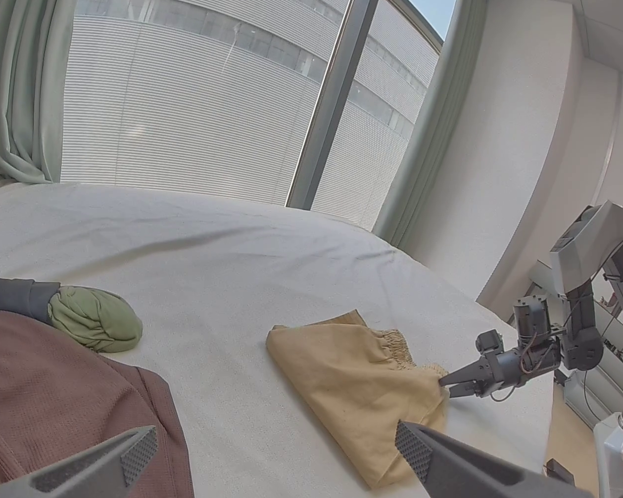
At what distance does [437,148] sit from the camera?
191.5 cm

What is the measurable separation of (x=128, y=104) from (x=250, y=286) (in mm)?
1073

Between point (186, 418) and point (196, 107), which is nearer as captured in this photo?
point (186, 418)

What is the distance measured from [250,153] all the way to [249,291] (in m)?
1.11

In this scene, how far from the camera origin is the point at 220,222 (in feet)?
2.66

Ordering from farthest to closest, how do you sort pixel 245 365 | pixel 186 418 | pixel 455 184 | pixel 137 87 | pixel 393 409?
pixel 455 184 > pixel 137 87 > pixel 245 365 > pixel 393 409 > pixel 186 418

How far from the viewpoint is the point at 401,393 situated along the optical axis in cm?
29.2

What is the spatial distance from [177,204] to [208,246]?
394mm

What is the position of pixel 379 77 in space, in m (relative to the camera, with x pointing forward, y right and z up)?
(1.539, 0.460, 1.110)

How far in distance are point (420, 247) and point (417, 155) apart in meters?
0.73

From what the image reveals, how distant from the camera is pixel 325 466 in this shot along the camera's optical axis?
21.0cm

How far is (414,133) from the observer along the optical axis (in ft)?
5.98

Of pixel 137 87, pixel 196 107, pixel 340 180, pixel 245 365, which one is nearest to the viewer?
pixel 245 365

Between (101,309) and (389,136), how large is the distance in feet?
6.39

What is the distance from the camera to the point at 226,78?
1.13m

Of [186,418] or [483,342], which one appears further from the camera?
[483,342]

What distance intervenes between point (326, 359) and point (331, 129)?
1.44 metres

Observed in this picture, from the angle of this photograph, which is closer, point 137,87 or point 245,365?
point 245,365

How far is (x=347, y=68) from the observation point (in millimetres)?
1361

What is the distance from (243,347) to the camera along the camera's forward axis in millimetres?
334

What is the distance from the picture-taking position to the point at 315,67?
138.7 cm

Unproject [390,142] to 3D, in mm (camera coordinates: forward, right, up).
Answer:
(1814, 574, 770)

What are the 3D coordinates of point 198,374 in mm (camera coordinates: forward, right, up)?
(262, -134, -149)
